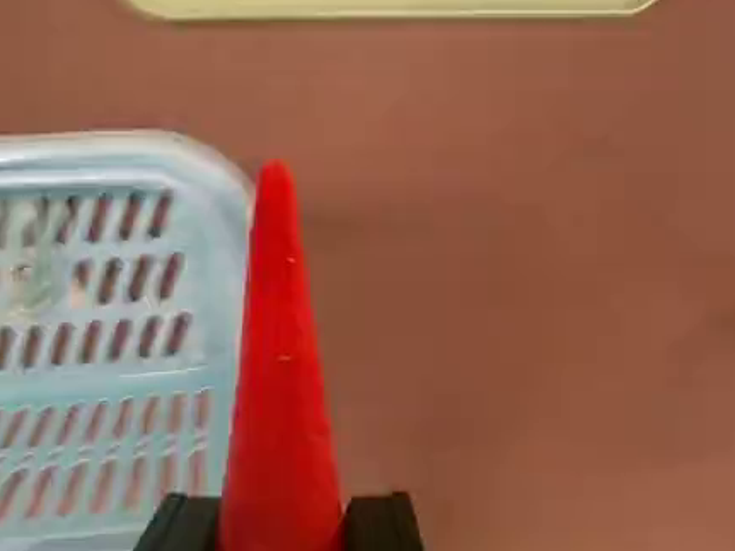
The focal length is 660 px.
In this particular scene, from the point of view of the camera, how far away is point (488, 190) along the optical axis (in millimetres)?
508

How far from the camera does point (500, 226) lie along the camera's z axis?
0.52 metres

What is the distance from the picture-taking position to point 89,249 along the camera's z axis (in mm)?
469

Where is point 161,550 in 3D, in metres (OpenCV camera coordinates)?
(-0.037, 0.049, 0.112)

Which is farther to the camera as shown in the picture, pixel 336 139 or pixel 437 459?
pixel 437 459

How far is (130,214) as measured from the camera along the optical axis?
18.46 inches

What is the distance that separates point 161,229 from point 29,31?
0.497 ft

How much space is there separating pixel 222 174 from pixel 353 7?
0.699 feet

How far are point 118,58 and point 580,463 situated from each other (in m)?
0.50

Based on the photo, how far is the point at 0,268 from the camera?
1.509 ft

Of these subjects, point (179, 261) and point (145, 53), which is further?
point (179, 261)

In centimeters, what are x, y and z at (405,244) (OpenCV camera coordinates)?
(2.8, -2.3, 50.9)

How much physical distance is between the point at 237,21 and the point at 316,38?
5.3cm

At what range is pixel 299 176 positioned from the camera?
0.48 m

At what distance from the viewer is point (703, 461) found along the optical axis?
624mm

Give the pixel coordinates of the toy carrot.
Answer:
[278,394]

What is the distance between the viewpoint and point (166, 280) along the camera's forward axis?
0.49 metres

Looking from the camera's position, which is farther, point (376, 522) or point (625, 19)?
point (625, 19)
